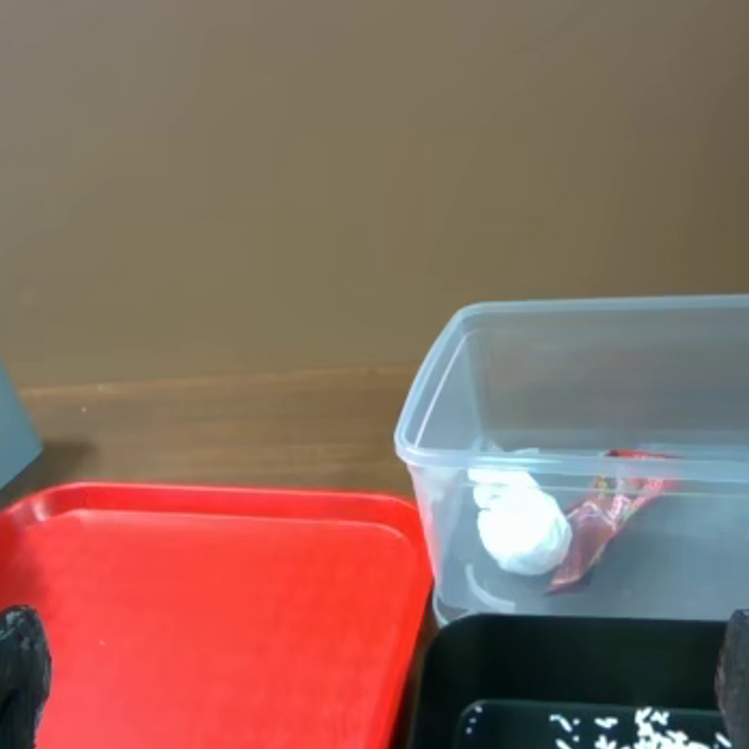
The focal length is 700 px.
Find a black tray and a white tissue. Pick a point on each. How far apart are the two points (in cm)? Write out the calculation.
Black tray: pixel (515, 666), depth ≈ 29.6 cm
White tissue: pixel (521, 524), depth ≈ 29.9 cm
Difference in the image plane ≈ 6.0 cm
Depth difference = 29.9 - 29.6 = 0.3 cm
Distance = √(difference in the image plane² + depth difference²) = √(6.0² + 0.3²) = 6.0 cm
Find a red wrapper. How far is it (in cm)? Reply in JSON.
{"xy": [597, 517], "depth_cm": 28.4}
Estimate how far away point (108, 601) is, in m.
0.394
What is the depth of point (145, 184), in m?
0.605
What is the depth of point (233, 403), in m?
0.609
